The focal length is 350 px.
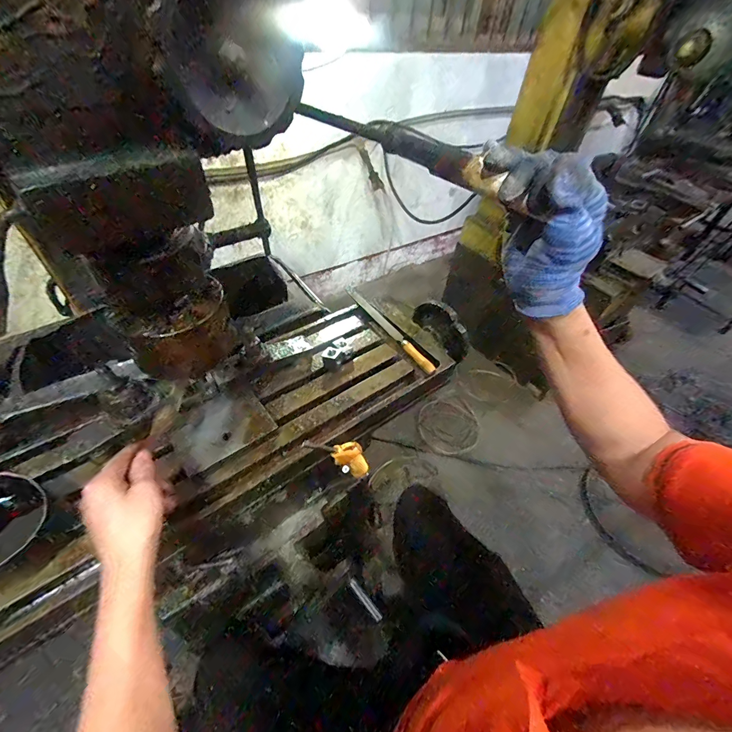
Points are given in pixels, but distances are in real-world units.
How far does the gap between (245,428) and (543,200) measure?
449mm

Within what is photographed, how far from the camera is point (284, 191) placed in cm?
160.2

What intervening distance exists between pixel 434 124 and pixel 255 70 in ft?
6.986

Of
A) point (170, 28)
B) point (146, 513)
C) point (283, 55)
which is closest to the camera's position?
point (170, 28)

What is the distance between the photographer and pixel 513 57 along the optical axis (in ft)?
5.716

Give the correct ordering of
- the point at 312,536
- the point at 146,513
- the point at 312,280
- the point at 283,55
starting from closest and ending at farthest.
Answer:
the point at 283,55 < the point at 146,513 < the point at 312,536 < the point at 312,280

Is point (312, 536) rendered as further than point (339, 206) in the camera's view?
No

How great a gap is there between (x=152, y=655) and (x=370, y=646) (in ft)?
1.248

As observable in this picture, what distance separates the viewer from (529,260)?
279 mm

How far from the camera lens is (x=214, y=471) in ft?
1.577

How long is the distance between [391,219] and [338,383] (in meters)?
1.668

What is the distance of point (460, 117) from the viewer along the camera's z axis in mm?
2075

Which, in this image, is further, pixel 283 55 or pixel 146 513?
pixel 146 513

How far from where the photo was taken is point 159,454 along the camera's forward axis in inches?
17.99

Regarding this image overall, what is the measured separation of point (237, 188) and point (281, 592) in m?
1.491

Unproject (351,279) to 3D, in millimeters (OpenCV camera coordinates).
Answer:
(-90, -556, 2278)

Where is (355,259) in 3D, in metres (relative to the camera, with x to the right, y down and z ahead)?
(-0.067, -0.654, 2.174)

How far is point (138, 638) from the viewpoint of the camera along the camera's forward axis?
28.0 centimetres

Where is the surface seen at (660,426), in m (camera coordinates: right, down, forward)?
(0.286, 0.059, 0.344)

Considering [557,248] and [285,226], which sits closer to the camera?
[557,248]

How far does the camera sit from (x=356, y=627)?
56.1 cm

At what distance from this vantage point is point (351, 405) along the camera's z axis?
580 millimetres

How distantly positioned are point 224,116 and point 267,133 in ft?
0.105
